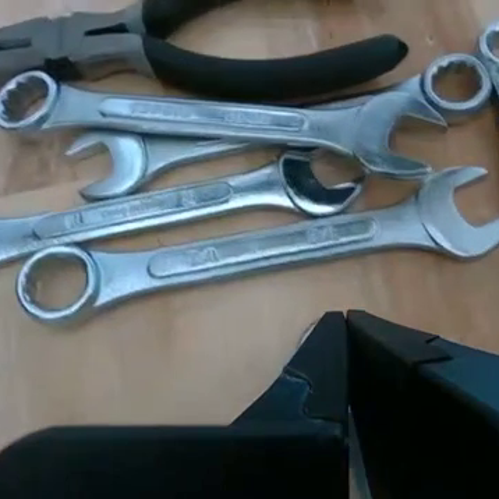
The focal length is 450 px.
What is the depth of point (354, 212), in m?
0.12
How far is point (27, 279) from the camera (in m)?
0.12
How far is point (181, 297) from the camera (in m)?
0.12
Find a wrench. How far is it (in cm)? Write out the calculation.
Pixel: (423, 223)
Endpoints: (17, 284), (458, 213)
Span in pixels = sqrt((458 - 17)^2 + (284 - 213)^2) = 447 px
Physical span ≈ 11.7 cm
Distance = focal length * physical span / span in pixels = 450 * 11.7 / 447 = 11.8 cm
